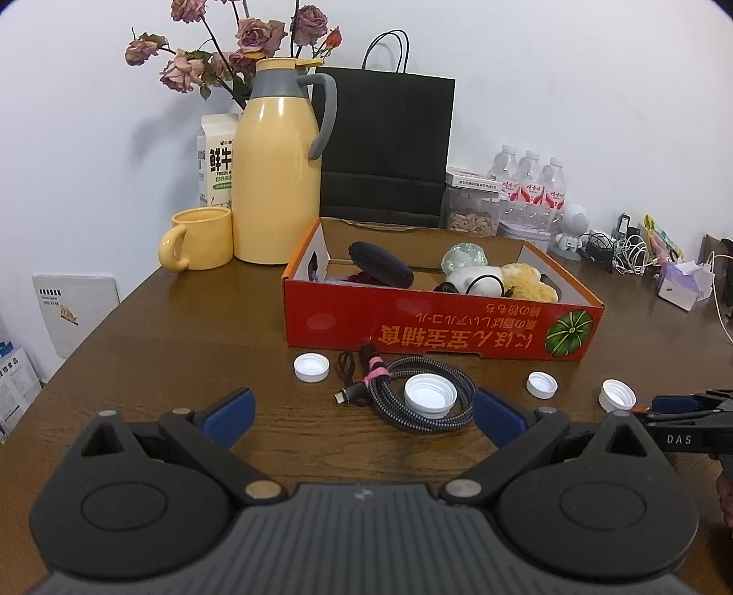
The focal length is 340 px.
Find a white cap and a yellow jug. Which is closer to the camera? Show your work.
White cap: at (311, 366), depth ≈ 28.6 cm
Yellow jug: at (278, 145), depth ≈ 42.3 cm
Depths: 28.6 < 42.3
Answer: white cap
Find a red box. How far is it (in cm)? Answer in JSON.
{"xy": [416, 319], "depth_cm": 30.3}
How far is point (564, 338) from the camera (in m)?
0.314
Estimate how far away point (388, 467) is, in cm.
21.0
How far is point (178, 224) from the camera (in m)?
0.430
